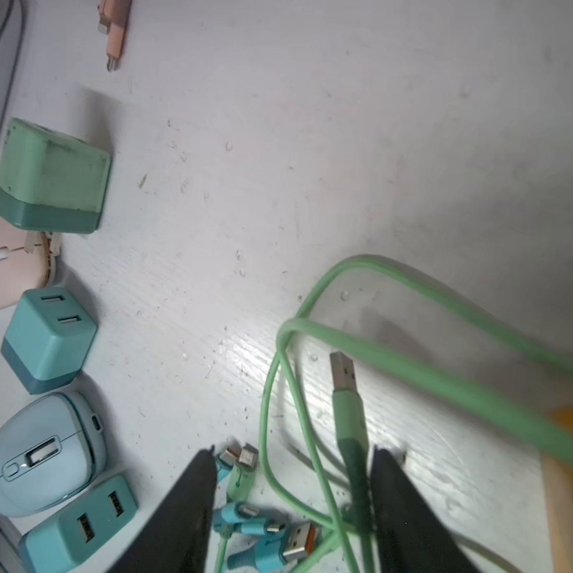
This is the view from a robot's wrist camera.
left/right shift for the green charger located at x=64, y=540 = 11.7 centimeters left.
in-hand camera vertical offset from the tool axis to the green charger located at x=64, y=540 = 9.5 centimeters down.
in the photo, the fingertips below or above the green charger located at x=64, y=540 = Above.
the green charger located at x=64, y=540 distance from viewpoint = 16.4 centimeters.
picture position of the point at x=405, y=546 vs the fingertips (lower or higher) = Lower.
